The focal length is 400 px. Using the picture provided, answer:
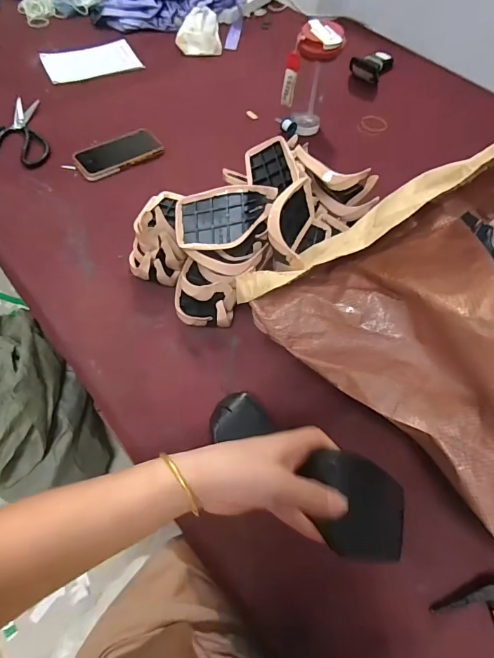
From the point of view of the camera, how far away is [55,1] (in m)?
1.044

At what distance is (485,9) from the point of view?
1025 millimetres

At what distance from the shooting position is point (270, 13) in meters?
1.147

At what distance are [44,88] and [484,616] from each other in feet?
3.806

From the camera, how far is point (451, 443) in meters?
0.415

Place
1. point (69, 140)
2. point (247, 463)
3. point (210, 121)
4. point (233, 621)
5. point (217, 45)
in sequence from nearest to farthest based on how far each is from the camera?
point (247, 463), point (233, 621), point (69, 140), point (210, 121), point (217, 45)

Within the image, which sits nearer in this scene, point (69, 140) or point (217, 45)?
point (69, 140)

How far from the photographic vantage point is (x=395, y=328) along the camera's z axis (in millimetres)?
489

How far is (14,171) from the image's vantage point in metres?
0.731

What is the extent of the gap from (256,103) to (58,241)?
0.564 meters

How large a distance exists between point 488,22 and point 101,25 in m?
0.997

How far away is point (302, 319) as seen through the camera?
51.4 centimetres

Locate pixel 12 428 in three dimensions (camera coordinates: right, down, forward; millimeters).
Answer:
(-516, 218, 857)

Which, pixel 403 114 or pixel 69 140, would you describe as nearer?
pixel 69 140

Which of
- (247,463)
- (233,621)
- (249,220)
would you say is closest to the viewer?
(247,463)

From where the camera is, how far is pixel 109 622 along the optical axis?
0.432 m

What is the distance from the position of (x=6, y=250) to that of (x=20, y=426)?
428mm

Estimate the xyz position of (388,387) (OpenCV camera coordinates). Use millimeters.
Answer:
(162, 67, 463)

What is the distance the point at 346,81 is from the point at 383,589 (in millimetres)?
1042

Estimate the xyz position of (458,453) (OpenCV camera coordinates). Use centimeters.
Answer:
(21.6, 12.7, 41.3)

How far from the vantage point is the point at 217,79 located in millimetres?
947

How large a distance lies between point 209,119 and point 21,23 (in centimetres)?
60.2

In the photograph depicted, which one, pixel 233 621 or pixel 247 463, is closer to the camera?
pixel 247 463
